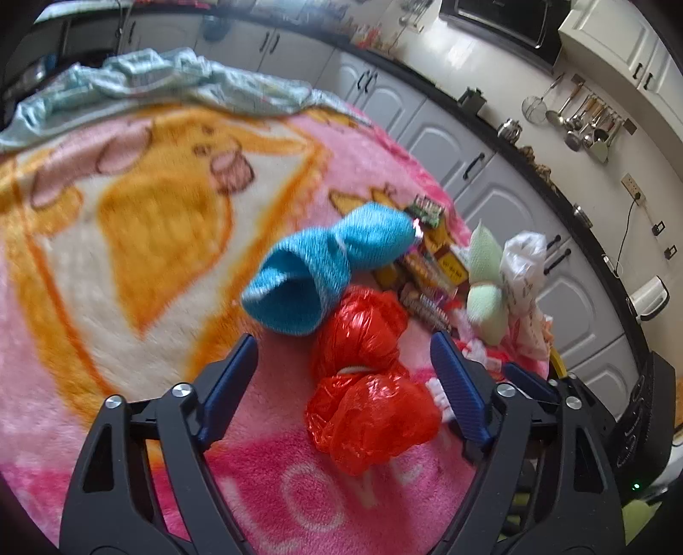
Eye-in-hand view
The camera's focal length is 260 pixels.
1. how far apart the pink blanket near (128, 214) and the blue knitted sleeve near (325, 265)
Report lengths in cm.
16.2 centimeters
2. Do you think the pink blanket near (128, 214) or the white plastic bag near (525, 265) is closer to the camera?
the pink blanket
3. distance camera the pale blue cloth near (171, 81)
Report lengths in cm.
25.0 centimeters
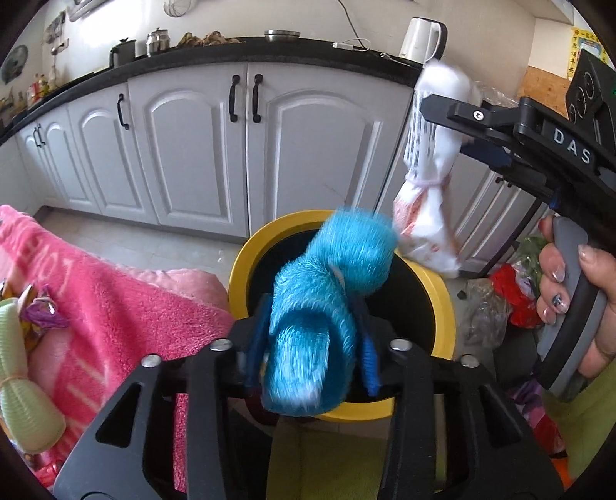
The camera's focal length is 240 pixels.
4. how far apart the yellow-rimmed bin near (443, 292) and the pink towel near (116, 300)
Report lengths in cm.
36.4 centimeters
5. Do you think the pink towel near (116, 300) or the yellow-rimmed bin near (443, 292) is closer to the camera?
the pink towel
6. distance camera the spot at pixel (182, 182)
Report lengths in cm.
68.3 centimeters
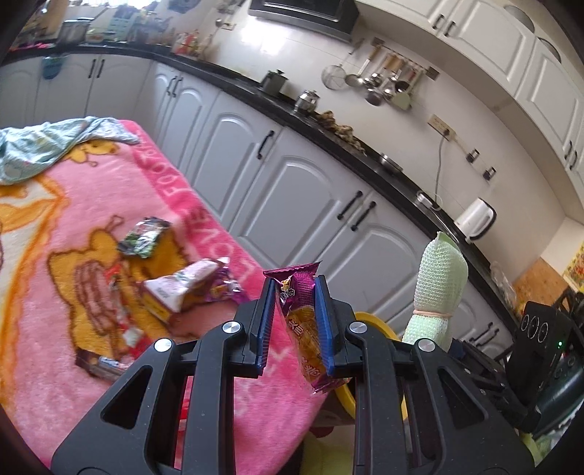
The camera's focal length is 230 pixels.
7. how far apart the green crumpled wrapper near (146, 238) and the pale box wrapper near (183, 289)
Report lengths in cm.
9.5 centimeters
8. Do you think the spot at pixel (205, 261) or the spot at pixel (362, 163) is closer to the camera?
the spot at pixel (205, 261)
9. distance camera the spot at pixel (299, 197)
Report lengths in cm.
82.9 centimeters
